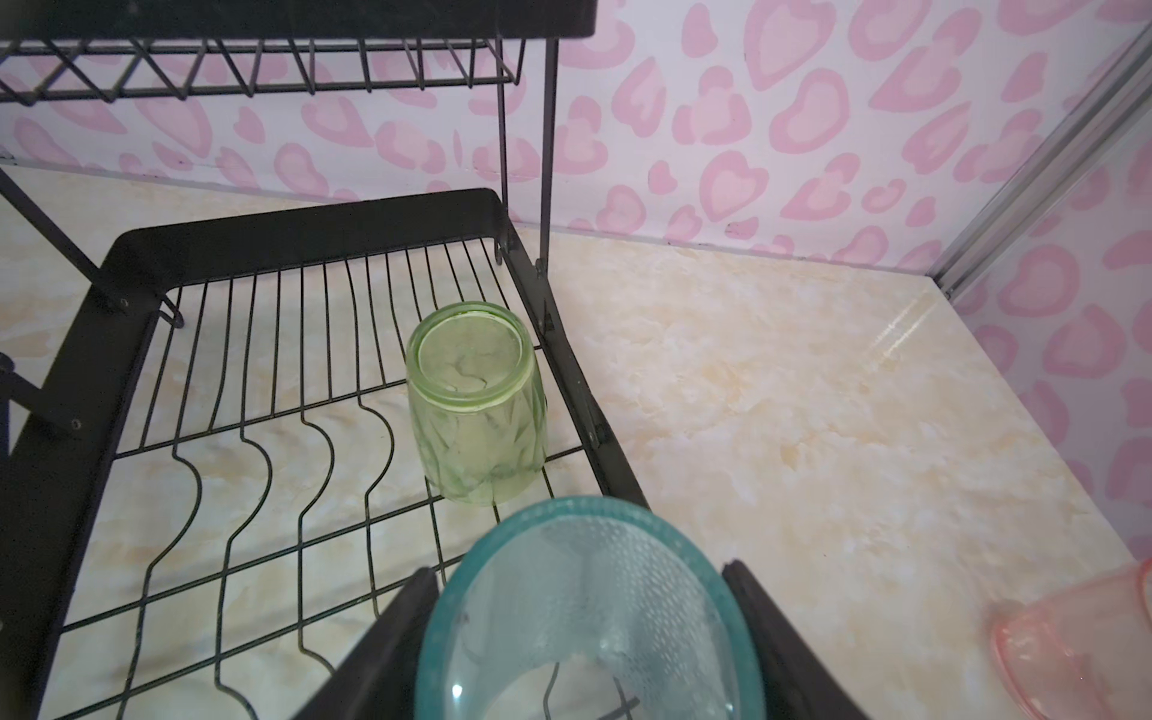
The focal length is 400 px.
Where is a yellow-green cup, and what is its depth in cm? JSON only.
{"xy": [474, 406], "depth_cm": 18.8}
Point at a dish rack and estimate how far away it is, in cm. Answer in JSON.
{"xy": [312, 227], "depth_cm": 34.1}
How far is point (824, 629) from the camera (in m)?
0.246
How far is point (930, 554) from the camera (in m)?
0.279
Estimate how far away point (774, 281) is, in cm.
44.5
